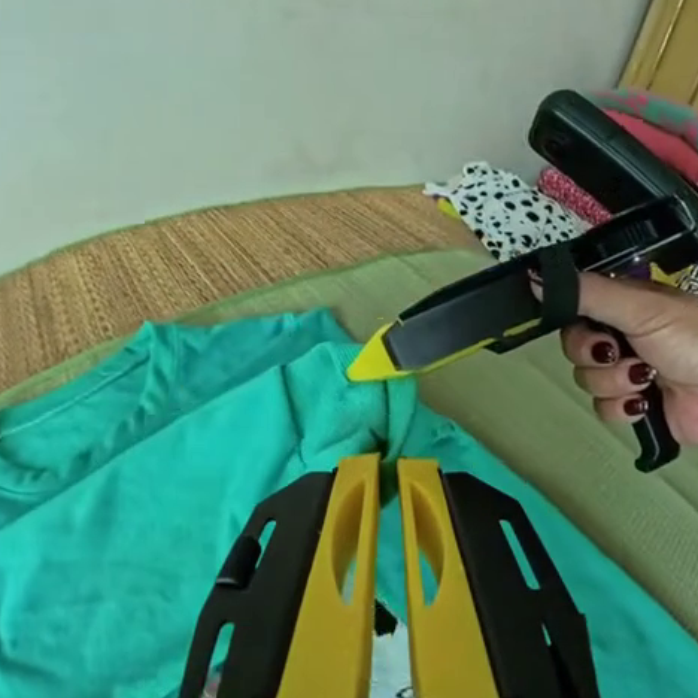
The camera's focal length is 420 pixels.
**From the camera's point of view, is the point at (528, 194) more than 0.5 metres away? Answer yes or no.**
Yes.

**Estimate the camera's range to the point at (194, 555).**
0.306 metres from the camera.

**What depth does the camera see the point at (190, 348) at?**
Maybe 0.493 metres.

